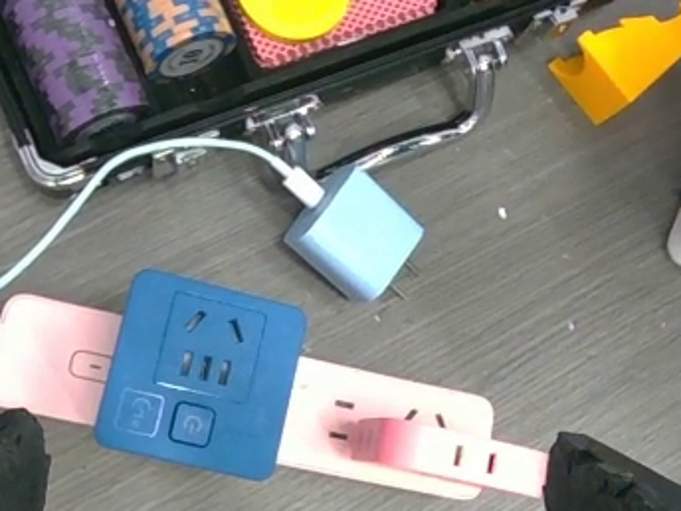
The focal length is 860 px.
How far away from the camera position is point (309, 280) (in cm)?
37.9

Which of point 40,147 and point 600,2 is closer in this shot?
point 40,147

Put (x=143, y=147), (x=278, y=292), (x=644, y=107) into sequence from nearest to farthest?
(x=143, y=147)
(x=278, y=292)
(x=644, y=107)

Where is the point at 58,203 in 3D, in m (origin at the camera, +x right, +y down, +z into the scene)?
(-0.119, -0.022, 0.359)

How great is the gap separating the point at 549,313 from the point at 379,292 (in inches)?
3.74

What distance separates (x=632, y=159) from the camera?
0.434 metres

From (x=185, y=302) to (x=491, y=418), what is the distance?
0.151 metres

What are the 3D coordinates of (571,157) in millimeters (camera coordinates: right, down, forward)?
(112, -47, 425)

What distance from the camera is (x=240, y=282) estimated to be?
1.217 feet

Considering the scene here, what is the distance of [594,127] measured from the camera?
432 millimetres

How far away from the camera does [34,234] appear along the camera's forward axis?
353 mm

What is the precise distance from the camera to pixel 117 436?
0.855ft

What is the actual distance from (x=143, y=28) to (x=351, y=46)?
0.282ft

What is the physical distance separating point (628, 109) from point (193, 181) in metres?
0.221

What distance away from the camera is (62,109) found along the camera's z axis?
1.065 feet

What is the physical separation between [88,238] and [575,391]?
9.10 inches

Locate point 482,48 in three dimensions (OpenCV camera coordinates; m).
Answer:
(0.061, -0.089, 0.385)

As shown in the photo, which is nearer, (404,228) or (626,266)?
(404,228)

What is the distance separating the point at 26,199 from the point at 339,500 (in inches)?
7.21

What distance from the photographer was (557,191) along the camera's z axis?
42.0 centimetres

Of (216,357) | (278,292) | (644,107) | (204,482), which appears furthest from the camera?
(644,107)

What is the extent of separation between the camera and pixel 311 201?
0.358 meters

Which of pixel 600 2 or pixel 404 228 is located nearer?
pixel 404 228
